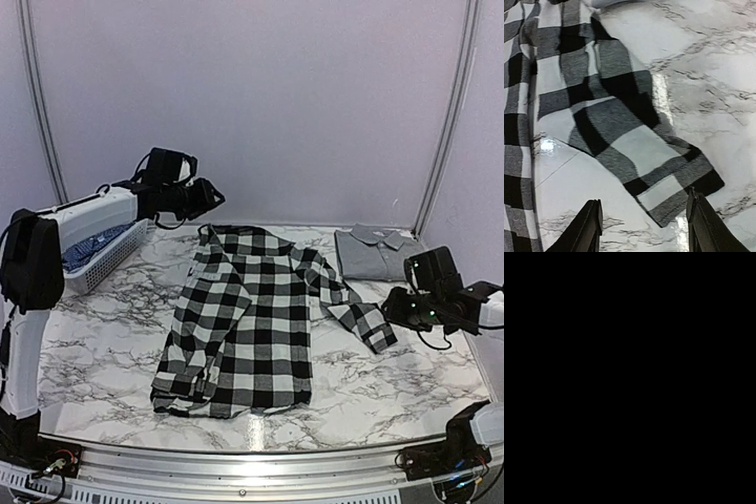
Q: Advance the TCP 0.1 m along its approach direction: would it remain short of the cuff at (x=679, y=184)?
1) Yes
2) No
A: 2
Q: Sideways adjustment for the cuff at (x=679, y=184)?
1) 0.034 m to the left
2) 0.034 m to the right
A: 2
